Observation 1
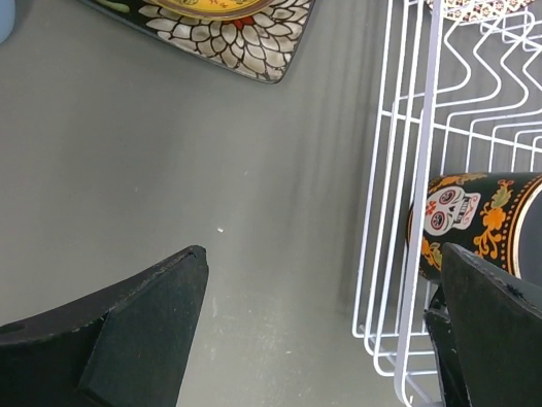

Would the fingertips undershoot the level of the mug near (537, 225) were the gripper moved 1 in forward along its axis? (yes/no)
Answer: yes
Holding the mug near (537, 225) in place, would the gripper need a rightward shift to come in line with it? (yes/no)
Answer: yes
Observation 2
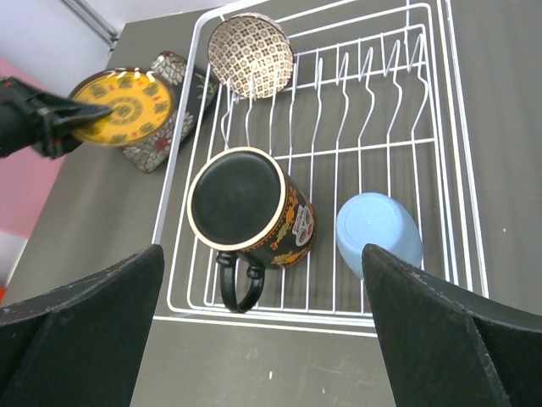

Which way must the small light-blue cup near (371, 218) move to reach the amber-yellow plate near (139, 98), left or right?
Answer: left
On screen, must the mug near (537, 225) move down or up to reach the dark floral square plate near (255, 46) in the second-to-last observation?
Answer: up
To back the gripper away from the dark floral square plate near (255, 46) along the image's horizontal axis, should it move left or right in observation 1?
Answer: right
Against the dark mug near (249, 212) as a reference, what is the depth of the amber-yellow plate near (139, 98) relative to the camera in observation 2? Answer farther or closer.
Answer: farther
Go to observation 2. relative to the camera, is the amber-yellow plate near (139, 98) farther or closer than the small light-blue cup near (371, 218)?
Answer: farther
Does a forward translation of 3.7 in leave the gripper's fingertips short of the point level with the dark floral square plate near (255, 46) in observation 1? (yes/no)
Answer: yes
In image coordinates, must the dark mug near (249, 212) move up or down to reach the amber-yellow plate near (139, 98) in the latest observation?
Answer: up
